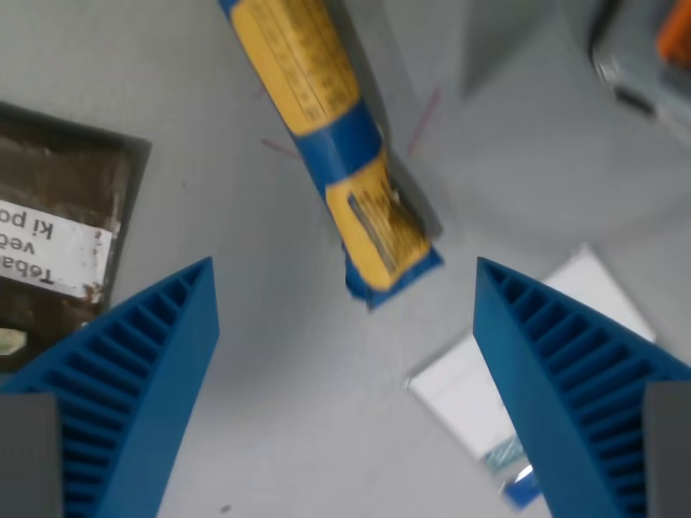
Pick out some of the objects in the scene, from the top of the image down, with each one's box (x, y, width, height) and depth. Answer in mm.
1. yellow and blue tube: [220, 0, 223, 308], 227 mm
2. brown tobacco pouch: [0, 104, 150, 268], 275 mm

